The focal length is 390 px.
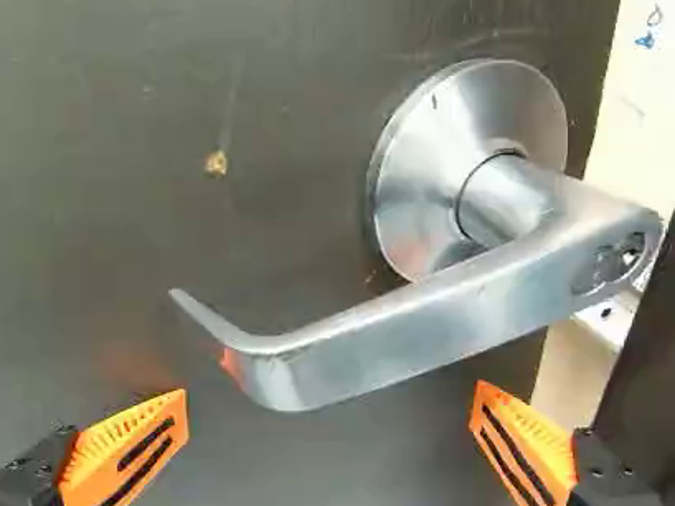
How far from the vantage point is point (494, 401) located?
16.0 cm

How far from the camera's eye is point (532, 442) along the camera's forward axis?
13.3 cm

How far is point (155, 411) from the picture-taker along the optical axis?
147 millimetres

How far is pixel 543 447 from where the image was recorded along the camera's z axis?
0.426ft
